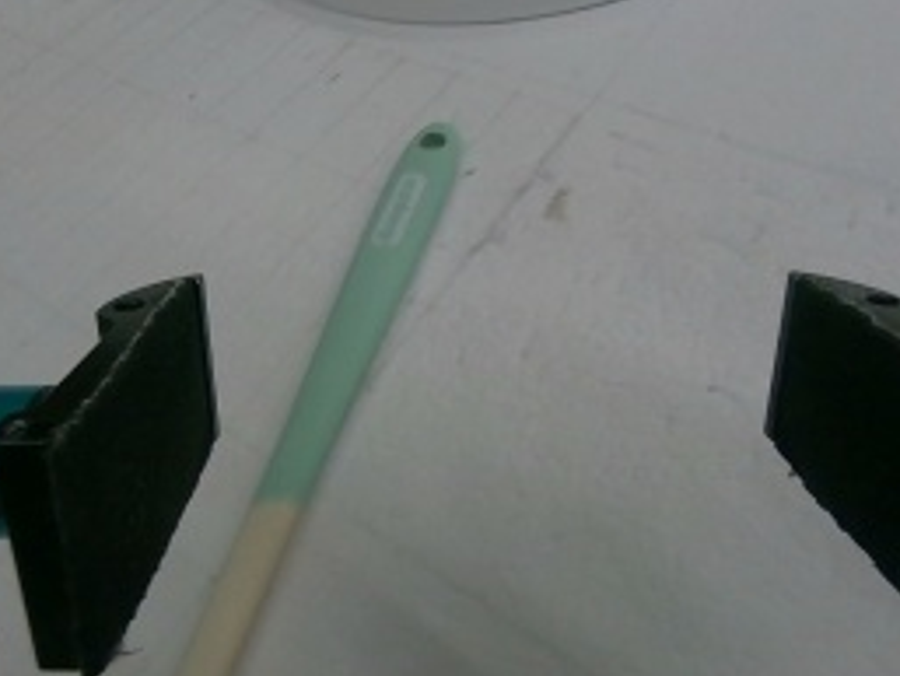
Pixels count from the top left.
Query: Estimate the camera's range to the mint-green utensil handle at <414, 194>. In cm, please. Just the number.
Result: 19
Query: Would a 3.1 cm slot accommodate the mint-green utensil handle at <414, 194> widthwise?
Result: yep
